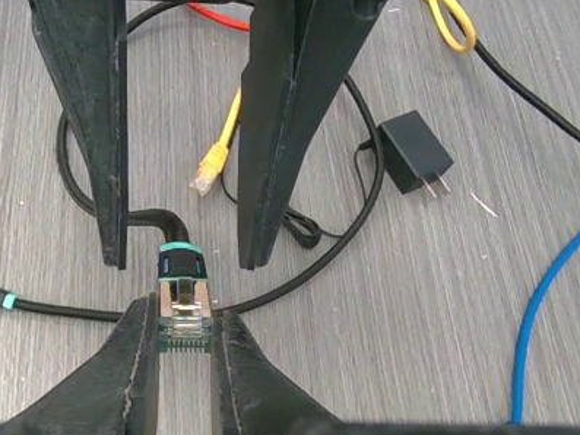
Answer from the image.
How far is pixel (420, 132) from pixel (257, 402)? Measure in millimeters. 402 mm
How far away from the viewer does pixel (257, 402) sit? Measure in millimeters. 87 mm
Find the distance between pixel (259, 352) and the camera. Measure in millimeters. 110 mm
